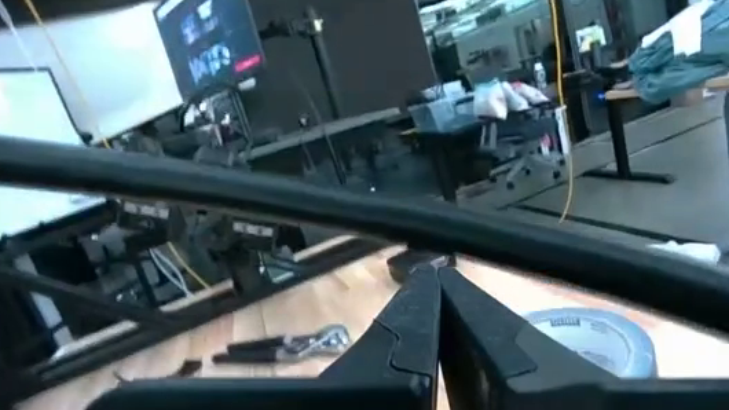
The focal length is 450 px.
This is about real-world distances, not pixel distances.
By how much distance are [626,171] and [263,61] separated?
285.0 centimetres

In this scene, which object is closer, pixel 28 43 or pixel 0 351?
pixel 0 351

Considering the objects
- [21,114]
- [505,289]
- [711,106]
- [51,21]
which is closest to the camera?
[505,289]

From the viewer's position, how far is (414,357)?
0.062 metres

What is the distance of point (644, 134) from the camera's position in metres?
3.655

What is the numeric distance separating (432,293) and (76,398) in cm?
70.5

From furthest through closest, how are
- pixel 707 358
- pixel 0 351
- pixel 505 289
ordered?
pixel 0 351 > pixel 505 289 > pixel 707 358

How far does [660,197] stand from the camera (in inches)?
99.93

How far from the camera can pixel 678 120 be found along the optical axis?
364.2cm

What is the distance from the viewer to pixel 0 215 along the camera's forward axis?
2.565m

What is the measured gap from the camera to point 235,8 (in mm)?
1186

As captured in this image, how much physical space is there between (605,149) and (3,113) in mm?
4344

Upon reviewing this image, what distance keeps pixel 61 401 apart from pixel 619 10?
4.733 m

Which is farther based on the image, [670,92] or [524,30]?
[524,30]

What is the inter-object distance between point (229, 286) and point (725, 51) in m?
1.640

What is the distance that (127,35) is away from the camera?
3263 millimetres

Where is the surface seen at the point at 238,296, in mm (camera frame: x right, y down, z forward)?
(-206, 152, 748)

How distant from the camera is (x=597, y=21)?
12.721 feet

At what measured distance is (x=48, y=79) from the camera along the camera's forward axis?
297.3 cm

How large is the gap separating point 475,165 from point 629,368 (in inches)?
153.02

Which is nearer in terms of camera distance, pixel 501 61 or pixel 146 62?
pixel 146 62

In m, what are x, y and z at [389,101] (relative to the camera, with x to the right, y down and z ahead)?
(0.195, -0.768, 3.289)

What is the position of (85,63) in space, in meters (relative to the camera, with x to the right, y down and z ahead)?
(-1.912, -0.970, 3.174)
